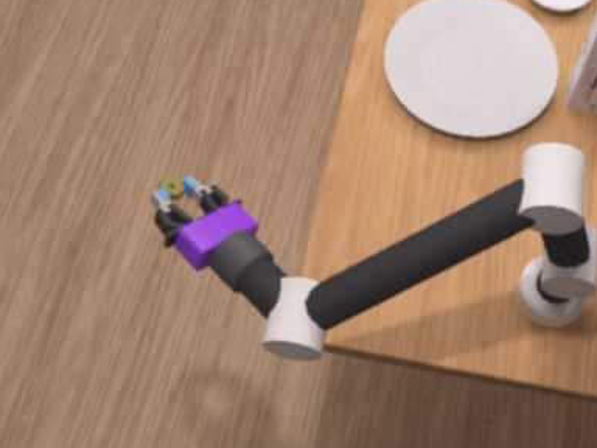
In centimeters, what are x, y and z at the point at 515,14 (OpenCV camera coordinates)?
(30.9, -29.7, 127.0)

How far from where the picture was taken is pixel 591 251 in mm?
985

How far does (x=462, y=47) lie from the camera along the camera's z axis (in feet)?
4.15

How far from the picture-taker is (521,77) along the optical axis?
1.24 m

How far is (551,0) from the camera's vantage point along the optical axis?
51.01 inches

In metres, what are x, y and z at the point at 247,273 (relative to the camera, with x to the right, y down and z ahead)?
(-0.052, 0.050, 0.969)

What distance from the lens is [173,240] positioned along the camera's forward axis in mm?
997

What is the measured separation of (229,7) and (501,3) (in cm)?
99.6

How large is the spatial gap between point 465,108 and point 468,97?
0.060ft

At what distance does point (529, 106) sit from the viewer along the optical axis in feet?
3.96

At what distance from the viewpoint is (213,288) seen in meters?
1.85

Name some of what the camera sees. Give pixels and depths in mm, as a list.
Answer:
- plate (471, 64): 1252 mm

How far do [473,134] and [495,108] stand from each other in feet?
0.21

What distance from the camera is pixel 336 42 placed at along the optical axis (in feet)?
6.86
